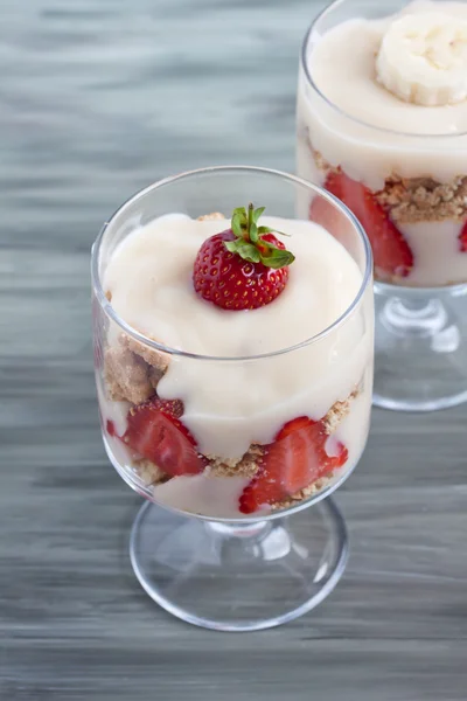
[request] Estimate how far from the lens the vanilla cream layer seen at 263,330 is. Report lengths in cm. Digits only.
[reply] 53.7
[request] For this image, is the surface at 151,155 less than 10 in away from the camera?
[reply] no
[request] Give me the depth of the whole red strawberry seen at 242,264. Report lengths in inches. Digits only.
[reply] 21.4
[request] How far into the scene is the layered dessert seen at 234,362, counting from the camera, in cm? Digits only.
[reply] 51.3
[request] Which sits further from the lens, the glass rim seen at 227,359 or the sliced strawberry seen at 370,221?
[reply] sliced strawberry
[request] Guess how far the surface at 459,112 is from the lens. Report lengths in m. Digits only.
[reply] 0.619
